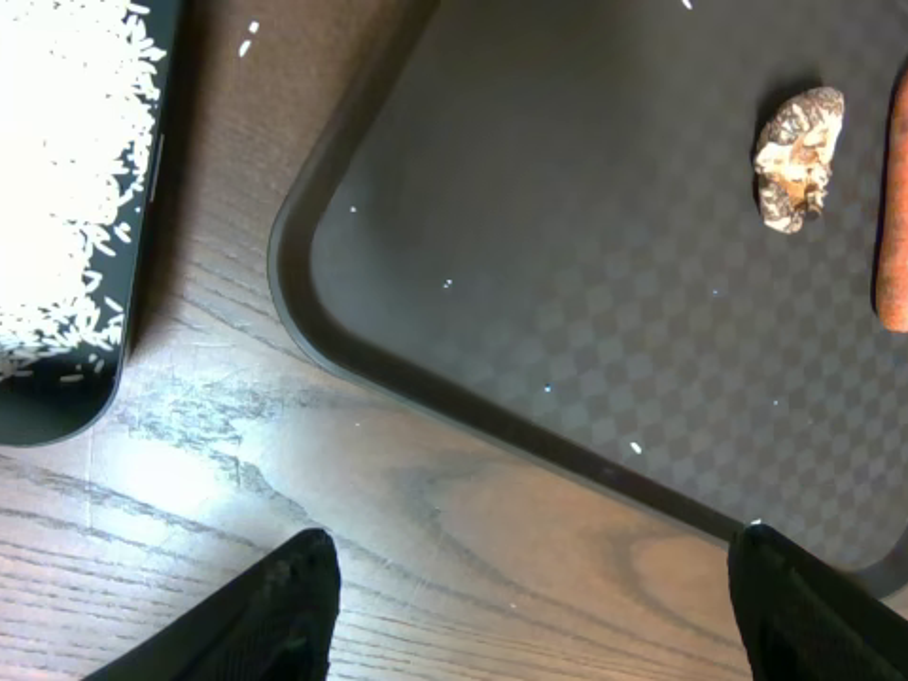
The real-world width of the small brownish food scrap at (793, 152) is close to 3.4 cm.
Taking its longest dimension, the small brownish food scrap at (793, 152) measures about 6.2 cm.
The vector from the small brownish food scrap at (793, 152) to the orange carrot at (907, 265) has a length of 9.4 cm.
